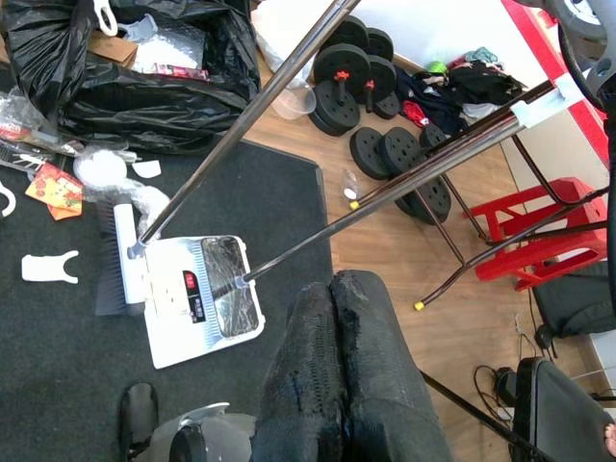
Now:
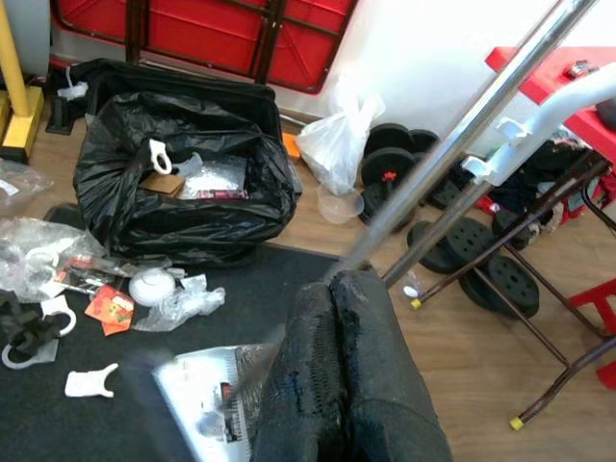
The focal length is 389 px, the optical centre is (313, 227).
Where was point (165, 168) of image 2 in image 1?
[110, 28]
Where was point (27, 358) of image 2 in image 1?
out of view
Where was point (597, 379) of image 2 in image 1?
[474, 273]
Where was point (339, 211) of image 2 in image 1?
[290, 105]
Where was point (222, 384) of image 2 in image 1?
[184, 272]
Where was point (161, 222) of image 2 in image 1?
[115, 97]
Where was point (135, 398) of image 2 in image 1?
[97, 284]
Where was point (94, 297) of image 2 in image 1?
[35, 177]
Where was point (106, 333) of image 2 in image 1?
[55, 217]
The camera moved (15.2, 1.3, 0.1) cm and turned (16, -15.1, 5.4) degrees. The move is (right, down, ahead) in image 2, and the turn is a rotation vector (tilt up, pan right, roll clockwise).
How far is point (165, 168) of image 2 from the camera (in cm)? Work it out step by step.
Same point in image 1: (110, 28)
Lens distortion: small
With the camera's turn undone = (110, 28) rotated by (-16, 15.1, -5.4) degrees = (229, 174)
Disparity in x = 229 - 165 = 64 px
Pixels from centre = 229 - 313 = -84 px
Depth = (focal length * move right - pixels from centre * move ahead) / disparity = (389 * 15.2 - (-84) * 0.1) / 64 = (5912.8 - (-8.4)) / 64 = 5921.2 / 64 = 92.5 cm
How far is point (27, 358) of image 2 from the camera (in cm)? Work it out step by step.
Same point in image 1: out of view, so can't triangulate
Depth ≈ 70.3 cm
